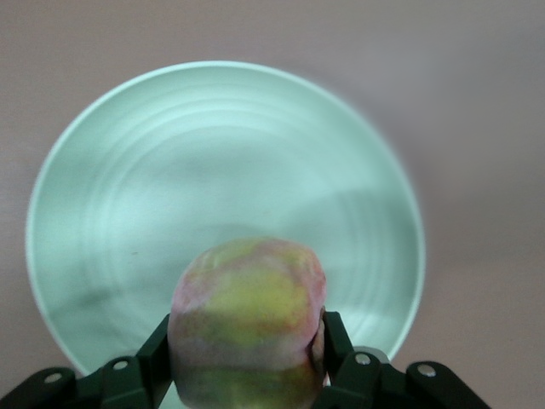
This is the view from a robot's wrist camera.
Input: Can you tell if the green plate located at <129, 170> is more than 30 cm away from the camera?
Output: No
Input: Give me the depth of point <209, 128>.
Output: 19.5 cm
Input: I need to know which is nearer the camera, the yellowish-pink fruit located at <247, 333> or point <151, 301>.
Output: The yellowish-pink fruit located at <247, 333>
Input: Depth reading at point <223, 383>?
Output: 11.0 cm
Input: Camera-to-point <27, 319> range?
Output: 22.8 cm
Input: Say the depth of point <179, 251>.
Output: 21.1 cm
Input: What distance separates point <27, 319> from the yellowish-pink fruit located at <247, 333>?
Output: 20.3 cm
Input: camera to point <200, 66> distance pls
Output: 17.3 cm
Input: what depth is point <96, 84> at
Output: 19.4 cm
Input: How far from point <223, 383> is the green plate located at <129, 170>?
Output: 14.0 cm
